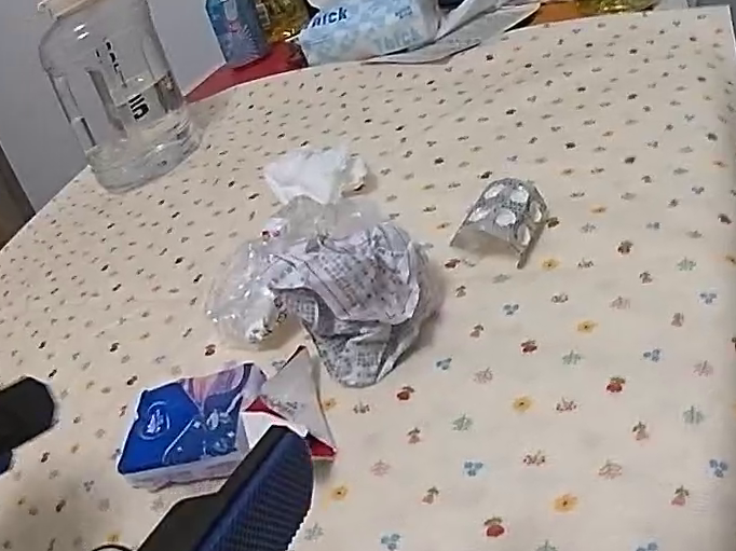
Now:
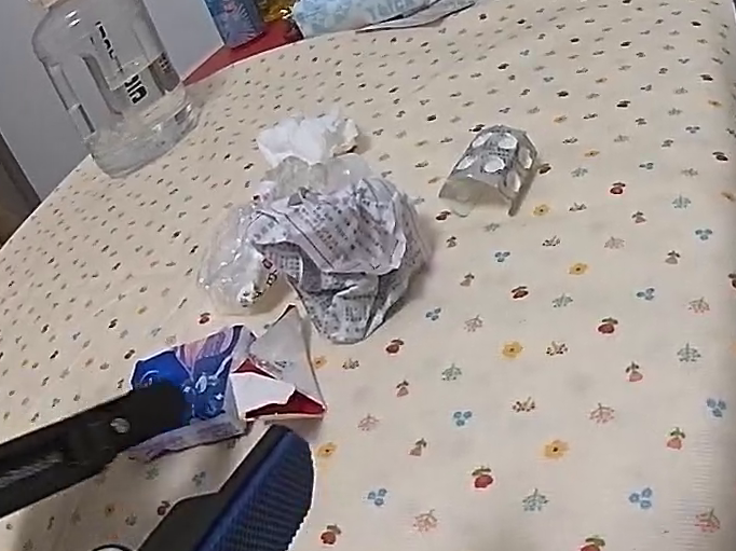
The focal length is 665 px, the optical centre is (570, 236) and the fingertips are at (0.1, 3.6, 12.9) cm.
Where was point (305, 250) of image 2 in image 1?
[322, 297]
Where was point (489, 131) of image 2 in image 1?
[500, 182]
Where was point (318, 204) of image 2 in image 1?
[336, 251]
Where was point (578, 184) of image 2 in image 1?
[586, 241]
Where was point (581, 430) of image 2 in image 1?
[589, 485]
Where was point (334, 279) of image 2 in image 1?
[348, 325]
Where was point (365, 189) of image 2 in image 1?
[379, 236]
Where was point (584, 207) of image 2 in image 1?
[592, 264]
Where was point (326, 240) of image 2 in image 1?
[344, 289]
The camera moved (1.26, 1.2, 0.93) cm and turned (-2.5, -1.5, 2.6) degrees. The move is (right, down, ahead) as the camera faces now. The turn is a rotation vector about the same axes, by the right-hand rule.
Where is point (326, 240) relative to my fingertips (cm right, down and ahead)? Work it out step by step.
Same point in image 1: (344, 289)
Lens distortion: small
With the camera's turn undone = (344, 289) rotated by (2.5, 1.5, -2.6) degrees = (366, 269)
Shift in x = 366 - 326 = 40 px
Pixels from centre = 366 - 570 = -204 px
Depth = (focal length · move right - pixels from centre · move ahead) / shift = (665 · 1.26 - (-204) · 0.93) / 40 = (837.9 - (-189.72)) / 40 = 1027.62 / 40 = 25.7 cm
Right of the camera ≈ -9.9 cm
Down from the camera ≈ 0.2 cm
From the fingertips = (right, down, depth) - fingertips = (-9.9, 0.2, 25.7) - (0.1, 3.6, 12.9) = (-10.0, -3.4, 12.8) cm
Is that point where the fingertips would close? no
